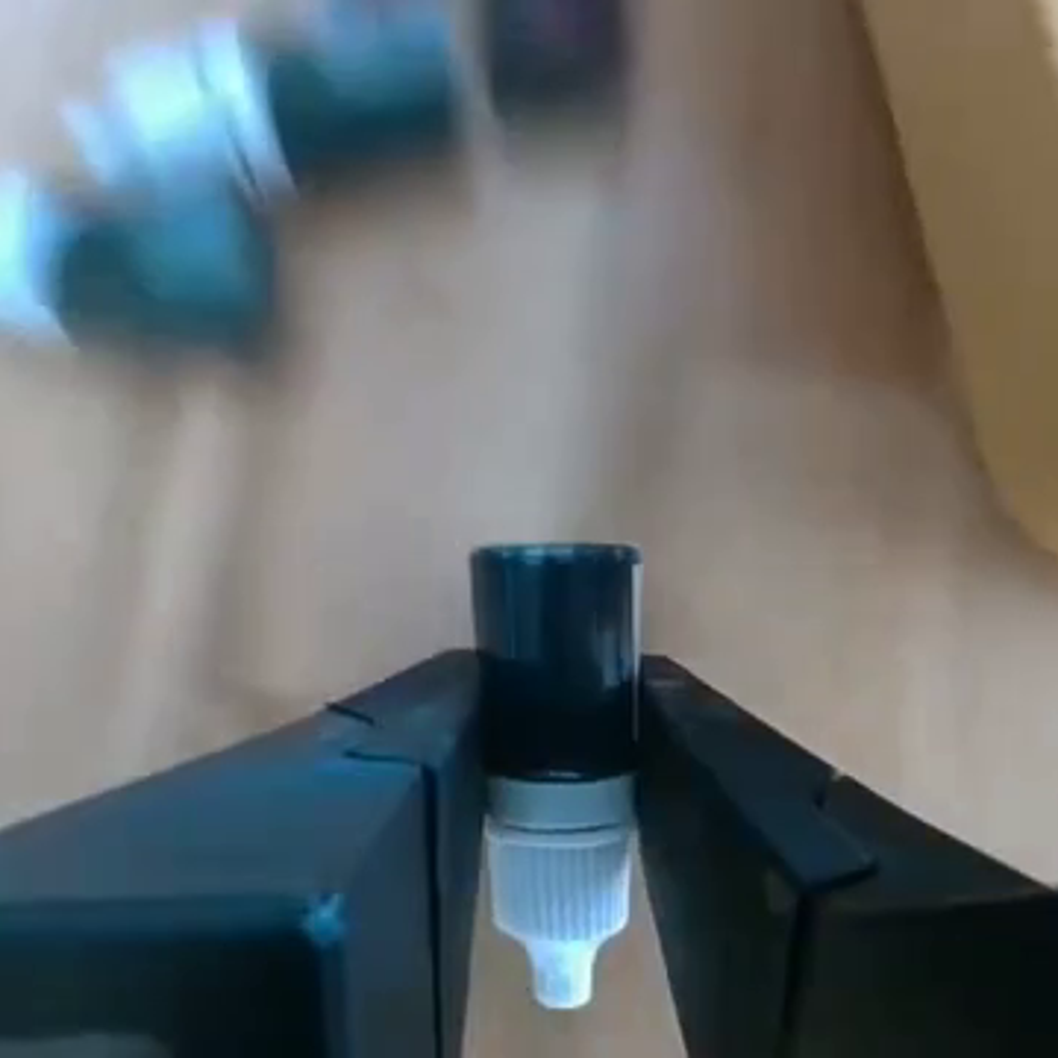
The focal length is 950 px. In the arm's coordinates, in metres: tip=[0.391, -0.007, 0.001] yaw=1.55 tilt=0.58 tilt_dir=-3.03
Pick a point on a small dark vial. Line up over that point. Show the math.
Small dark vial: at (556, 662)
Where the gripper would land: (563, 691)
Gap right in the picture ≈ 0.000 m
Gap up in the picture ≈ 0.001 m
Picture right, in the arm's axes = (cos(yaw), sin(yaw)) = (cos(1.55), sin(1.55)) = (0.021, 1.000)
Picture up, in the arm's axes = (-sin(yaw), cos(yaw)) = (-1.000, 0.021)
Move = gap right · picture right + gap up · picture up = 0.000 · (0.021, 1.000) + 0.001 · (-1.000, 0.021) = (-0.001, 0.000) m
New position = tip + move = (0.391, -0.007) + (-0.001, 0.000) = (0.390, -0.007) m
Distance to move = √((-0.001)² + 0.000²) = 0.001 m
Already lined up (within 0.02 m)? 0.001 < 0.02, so yes
